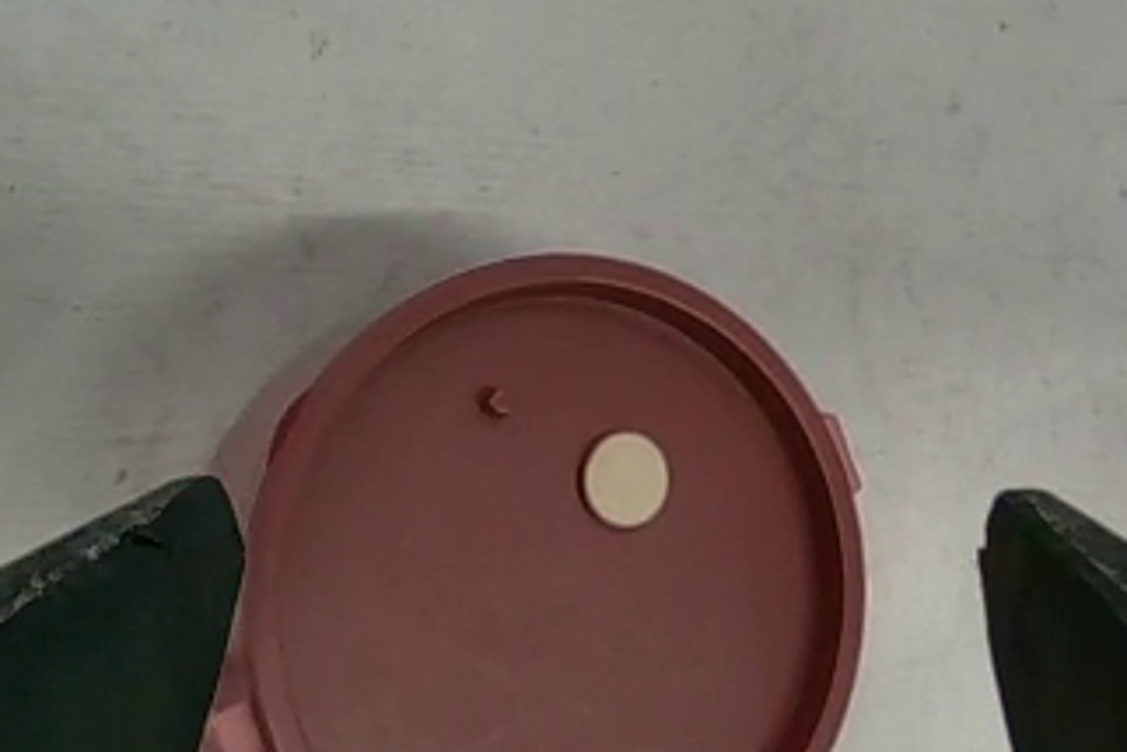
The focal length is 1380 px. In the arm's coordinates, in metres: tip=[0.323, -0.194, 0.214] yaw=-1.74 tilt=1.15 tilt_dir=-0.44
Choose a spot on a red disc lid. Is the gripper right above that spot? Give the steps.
Red disc lid: at (558, 575)
Going straight down, the gripper lands at: (269, 559)
Gap right in the picture ~ 0.065 m
Gap up in the picture ~ -0.001 m
Picture right, in the arm's axes = (cos(yaw), sin(yaw)) = (cos(-1.74), sin(-1.74)) = (-0.168, -0.986)
Picture up, in the arm's axes = (-sin(yaw), cos(yaw)) = (0.986, -0.168)
Move = gap right * picture right + gap up * picture up = 0.065 * (-0.168, -0.986) + (-0.001) * (0.986, -0.168) = (-0.012, -0.064) m
Target = tip + move = (0.323, -0.194) + (-0.012, -0.064) = (0.311, -0.258) m
Length of the move = sqrt((-0.012)**2 + (-0.064)**2) = 0.065 m
Lined up (within 0.02 m)? 0.065 >= 0.02, so no
